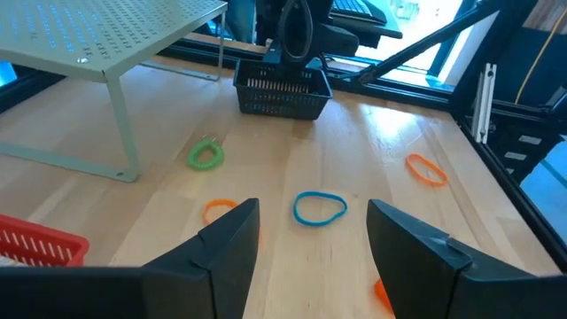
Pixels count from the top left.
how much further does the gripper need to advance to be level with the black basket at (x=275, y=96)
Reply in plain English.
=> For the fingertips to be even with the black basket at (x=275, y=96), the arm must advance 35.7 cm.
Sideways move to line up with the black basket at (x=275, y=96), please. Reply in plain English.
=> Relative to the jaws, the side-to-side position of the black basket at (x=275, y=96) is 2.9 cm left.
